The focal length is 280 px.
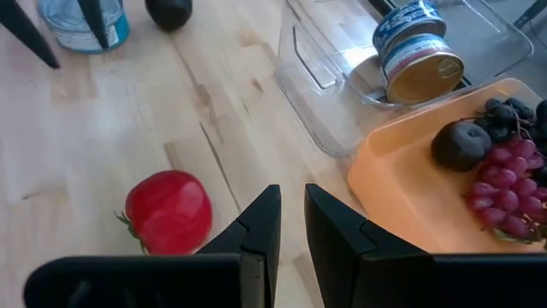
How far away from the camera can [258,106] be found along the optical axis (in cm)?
32.9

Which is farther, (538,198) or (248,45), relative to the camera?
(248,45)

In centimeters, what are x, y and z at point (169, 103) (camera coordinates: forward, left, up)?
(30.9, 11.4, 5.3)

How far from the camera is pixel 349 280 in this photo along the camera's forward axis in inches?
2.50

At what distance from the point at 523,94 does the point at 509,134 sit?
2.57 inches

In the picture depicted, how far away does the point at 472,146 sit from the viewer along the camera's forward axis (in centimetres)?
28.9

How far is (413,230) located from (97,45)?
0.376 metres

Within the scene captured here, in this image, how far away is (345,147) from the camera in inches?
12.69

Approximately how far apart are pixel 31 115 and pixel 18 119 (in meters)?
0.011

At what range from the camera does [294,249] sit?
0.255m

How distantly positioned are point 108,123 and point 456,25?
0.443 m

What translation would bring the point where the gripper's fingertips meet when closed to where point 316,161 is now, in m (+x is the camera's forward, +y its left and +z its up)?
(0.197, -0.038, 0.008)

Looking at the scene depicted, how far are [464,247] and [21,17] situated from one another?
0.390m

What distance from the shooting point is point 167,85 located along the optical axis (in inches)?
12.63

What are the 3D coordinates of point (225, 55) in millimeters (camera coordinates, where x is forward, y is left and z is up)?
(361, 61, 126)

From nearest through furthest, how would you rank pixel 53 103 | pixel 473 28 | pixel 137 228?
pixel 137 228 < pixel 53 103 < pixel 473 28

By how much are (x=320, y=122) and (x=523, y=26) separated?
2.987m

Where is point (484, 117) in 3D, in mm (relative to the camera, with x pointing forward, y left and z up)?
(325, -251, 40)

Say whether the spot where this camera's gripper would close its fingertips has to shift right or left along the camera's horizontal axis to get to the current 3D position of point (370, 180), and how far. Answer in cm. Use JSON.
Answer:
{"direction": "right", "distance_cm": 8.1}

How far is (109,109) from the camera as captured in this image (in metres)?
0.292

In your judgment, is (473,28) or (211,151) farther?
(473,28)

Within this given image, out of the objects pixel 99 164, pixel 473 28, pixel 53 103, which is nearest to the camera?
pixel 99 164

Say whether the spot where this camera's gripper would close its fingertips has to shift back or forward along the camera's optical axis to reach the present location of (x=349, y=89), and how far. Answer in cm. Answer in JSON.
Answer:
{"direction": "forward", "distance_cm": 11.8}

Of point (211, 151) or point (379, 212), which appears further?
point (211, 151)

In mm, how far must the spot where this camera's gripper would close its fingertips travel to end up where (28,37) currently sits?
155

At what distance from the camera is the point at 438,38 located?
0.318 meters

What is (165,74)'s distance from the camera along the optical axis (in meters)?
0.329
